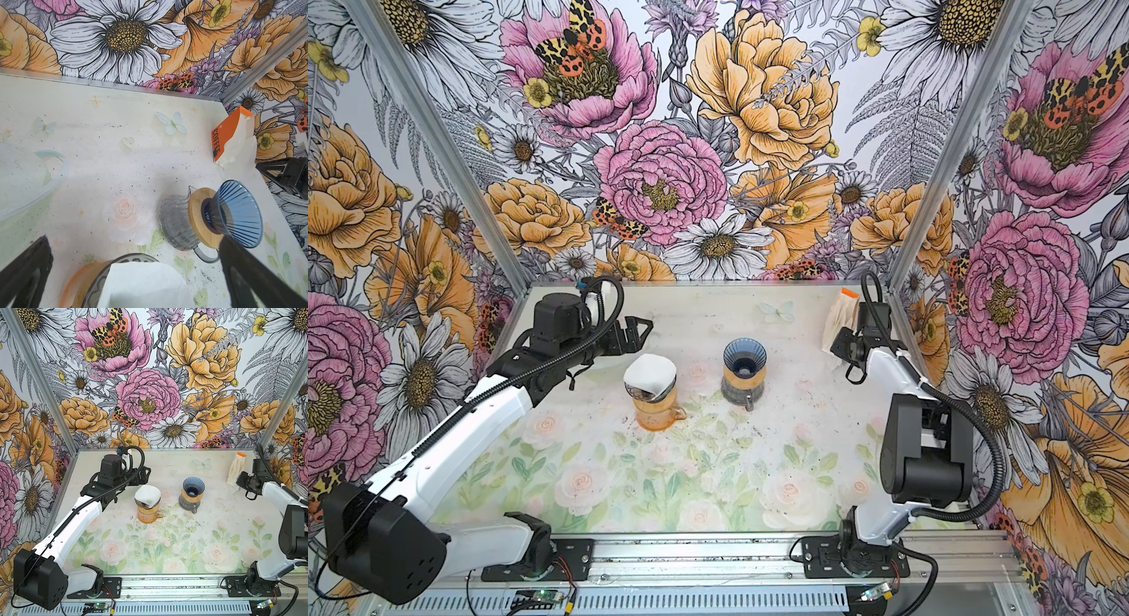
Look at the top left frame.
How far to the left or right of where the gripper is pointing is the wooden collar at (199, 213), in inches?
Right by 4.5 inches.
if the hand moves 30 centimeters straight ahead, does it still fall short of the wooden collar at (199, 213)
No.
